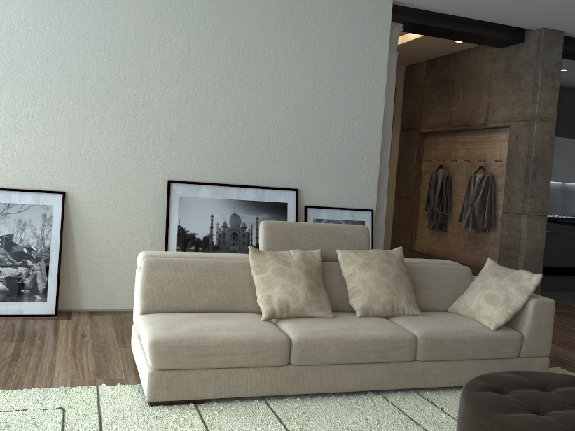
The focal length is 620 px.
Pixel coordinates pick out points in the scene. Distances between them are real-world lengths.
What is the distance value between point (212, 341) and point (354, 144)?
306 centimetres

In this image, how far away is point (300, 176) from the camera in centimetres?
571

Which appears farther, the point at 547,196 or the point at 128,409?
the point at 547,196

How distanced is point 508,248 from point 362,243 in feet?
10.4

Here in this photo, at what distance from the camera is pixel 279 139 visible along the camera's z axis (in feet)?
18.4

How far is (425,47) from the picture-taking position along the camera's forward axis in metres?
7.83

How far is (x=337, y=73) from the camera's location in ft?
18.8

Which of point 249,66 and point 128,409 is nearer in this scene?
point 128,409

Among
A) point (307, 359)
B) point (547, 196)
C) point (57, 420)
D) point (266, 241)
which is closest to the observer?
point (57, 420)

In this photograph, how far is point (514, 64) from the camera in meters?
6.84

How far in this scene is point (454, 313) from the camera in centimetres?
430

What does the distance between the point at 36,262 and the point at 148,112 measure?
150 centimetres

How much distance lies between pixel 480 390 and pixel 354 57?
3.72m

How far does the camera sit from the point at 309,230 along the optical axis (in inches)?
165

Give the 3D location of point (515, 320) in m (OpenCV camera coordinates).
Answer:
(1.49, 0.69, 4.05)

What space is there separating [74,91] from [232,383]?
9.55 feet

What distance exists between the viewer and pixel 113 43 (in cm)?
509

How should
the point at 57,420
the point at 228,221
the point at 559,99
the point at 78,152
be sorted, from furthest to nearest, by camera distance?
the point at 559,99
the point at 228,221
the point at 78,152
the point at 57,420

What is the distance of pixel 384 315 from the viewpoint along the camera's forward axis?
4.03 metres

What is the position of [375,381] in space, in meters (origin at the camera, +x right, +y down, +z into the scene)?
(0.51, 0.96, 3.62)

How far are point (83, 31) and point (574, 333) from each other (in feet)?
16.6

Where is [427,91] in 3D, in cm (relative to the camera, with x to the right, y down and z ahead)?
(194, -173, 855)

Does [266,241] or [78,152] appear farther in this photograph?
[78,152]
